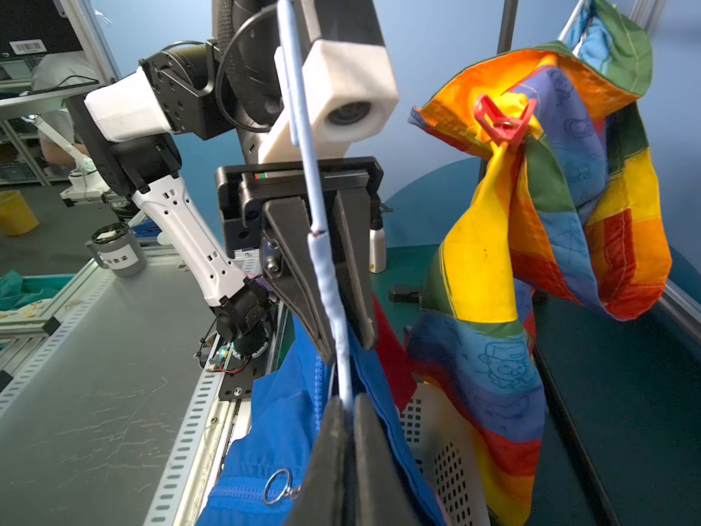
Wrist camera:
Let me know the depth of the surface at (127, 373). 574 mm
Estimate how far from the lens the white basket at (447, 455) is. 369 mm
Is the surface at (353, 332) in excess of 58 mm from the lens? yes
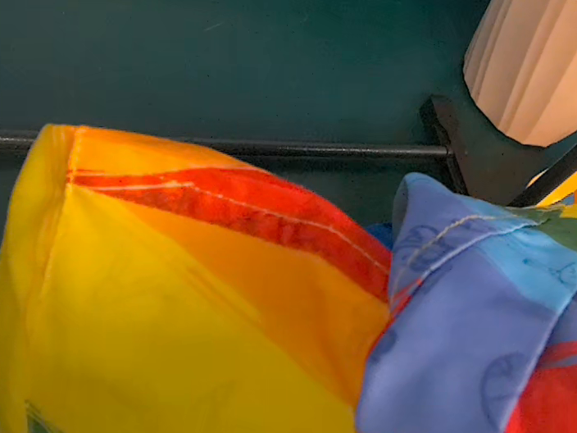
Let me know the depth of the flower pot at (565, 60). 458 mm
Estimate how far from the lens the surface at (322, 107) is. 511 mm
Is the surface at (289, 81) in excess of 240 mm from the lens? yes
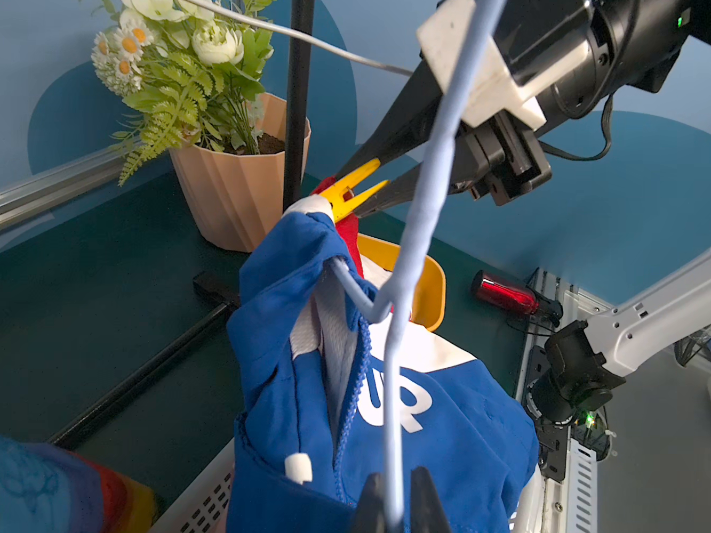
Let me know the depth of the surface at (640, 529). 416 mm
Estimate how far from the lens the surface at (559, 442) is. 467 mm
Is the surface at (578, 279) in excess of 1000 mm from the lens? no
